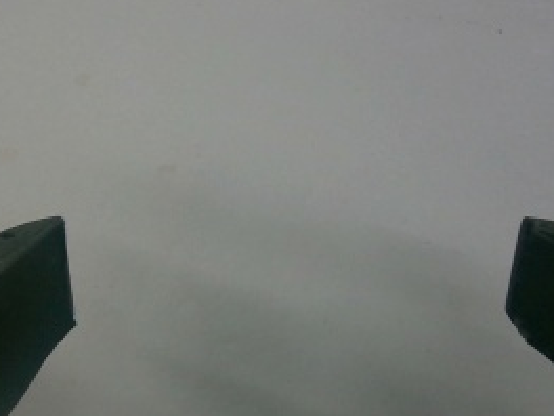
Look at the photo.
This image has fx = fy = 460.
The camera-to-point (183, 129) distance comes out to seventeen centimetres.
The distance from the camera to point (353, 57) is nineteen centimetres.
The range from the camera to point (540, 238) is nine centimetres.
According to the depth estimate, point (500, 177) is sixteen centimetres from the camera.
